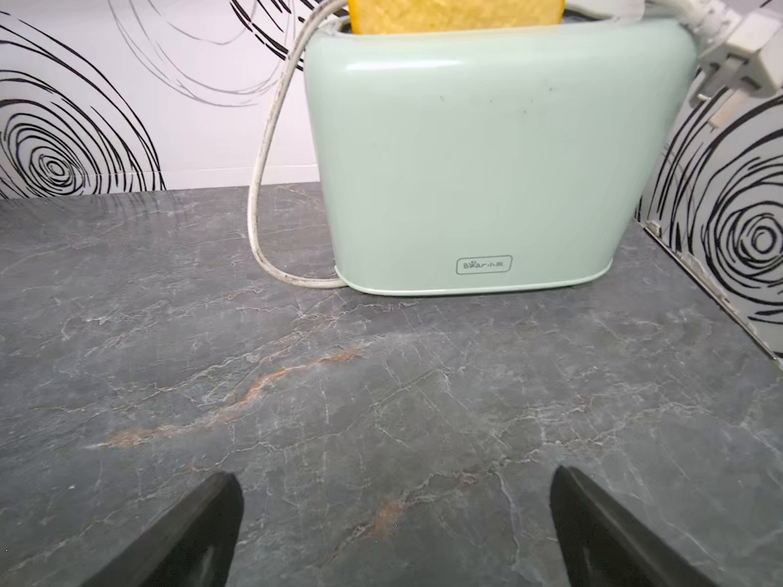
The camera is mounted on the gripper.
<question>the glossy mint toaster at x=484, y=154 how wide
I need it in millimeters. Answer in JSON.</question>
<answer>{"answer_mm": 206}</answer>
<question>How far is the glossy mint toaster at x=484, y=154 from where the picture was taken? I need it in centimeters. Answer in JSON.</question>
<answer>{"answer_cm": 18.2}</answer>
